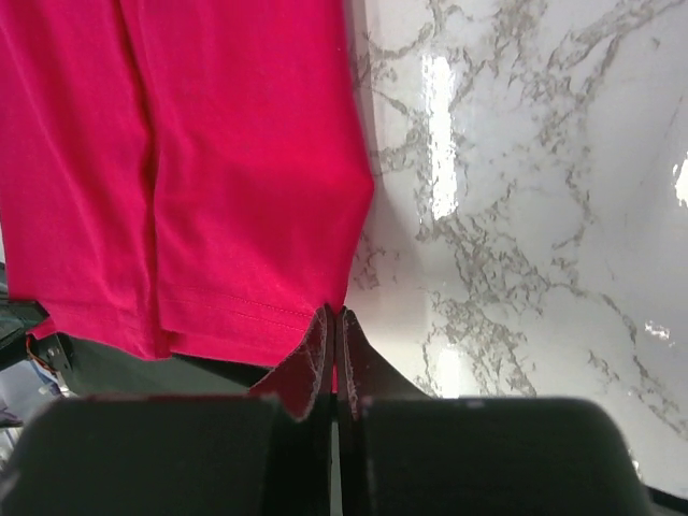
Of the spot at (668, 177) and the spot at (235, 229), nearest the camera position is the spot at (668, 177).
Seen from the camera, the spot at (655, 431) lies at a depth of 13.4 cm.
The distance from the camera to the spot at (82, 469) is 3.1 cm.
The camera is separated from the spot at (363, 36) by 13.7 cm.
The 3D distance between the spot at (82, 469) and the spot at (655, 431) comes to 16.3 cm.
